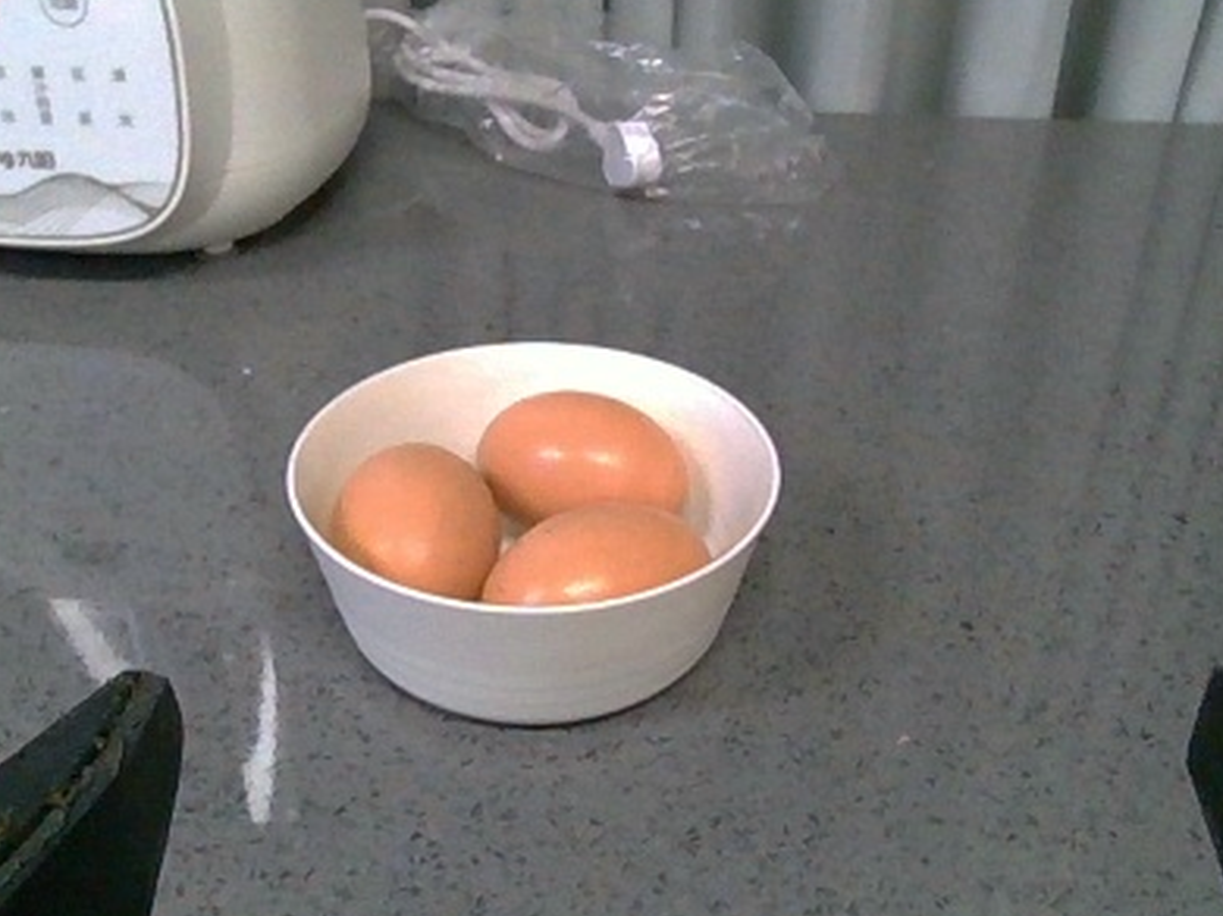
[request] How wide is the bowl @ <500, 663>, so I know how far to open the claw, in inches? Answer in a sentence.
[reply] The width across the bowl @ <500, 663> works out to 4.3 inches.
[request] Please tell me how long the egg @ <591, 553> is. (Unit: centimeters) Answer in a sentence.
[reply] The longest side of the egg @ <591, 553> is approximately 4.8 centimeters.
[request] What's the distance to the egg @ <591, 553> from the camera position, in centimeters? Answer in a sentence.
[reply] In this image, the depth of the egg @ <591, 553> is roughly 27.6 centimeters.
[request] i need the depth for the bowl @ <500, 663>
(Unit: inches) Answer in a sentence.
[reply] The depth of the bowl @ <500, 663> is 10.5 inches.
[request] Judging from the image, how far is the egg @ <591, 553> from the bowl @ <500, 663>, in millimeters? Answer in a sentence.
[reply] Going straight from the egg @ <591, 553> to the bowl @ <500, 663> covers 31 millimeters.
